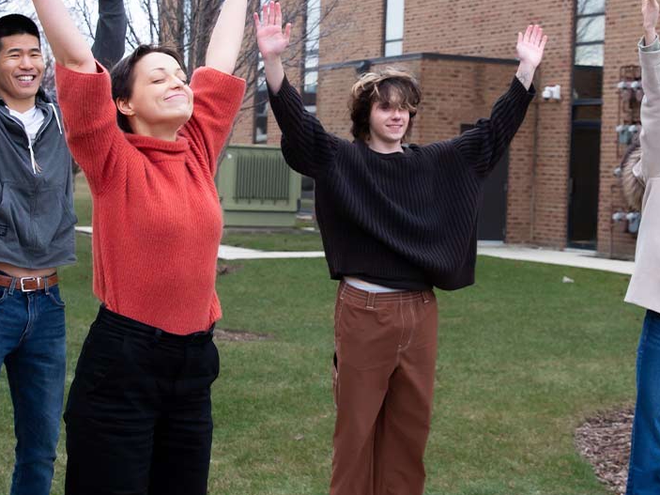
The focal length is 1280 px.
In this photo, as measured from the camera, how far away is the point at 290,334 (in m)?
11.6

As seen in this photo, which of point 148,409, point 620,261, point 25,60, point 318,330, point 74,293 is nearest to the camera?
point 148,409

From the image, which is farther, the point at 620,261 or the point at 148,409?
the point at 620,261

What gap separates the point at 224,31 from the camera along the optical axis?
367 centimetres

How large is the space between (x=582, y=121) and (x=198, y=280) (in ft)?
65.7

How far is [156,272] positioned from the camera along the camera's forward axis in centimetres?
326

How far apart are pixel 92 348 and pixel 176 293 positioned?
0.82 ft

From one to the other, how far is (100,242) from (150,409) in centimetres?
45

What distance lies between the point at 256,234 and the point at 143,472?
2226 cm

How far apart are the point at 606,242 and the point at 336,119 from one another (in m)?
6.96

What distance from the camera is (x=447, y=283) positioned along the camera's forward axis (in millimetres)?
4909

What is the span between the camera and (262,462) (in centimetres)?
667

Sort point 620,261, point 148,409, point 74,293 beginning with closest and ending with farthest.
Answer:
point 148,409, point 74,293, point 620,261

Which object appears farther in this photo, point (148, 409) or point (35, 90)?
point (35, 90)

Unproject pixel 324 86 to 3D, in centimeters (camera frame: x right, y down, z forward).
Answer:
(-11, -327, 2618)

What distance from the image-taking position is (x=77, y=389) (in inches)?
127

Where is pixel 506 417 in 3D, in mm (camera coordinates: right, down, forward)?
(1106, 1065, 8009)

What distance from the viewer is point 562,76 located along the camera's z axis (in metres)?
22.8

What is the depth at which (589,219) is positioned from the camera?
2302cm

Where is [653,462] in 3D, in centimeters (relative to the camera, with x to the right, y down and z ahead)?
(118, 78, 463)

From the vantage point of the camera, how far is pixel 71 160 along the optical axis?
13.8ft

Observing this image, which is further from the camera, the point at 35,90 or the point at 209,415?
the point at 35,90

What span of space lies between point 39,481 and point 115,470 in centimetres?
135
